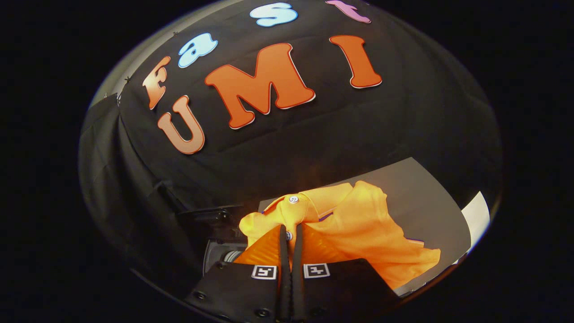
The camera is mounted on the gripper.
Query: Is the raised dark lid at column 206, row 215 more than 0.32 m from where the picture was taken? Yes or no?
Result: yes
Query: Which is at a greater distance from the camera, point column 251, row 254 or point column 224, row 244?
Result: point column 224, row 244
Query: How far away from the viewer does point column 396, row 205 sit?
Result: 0.179 m
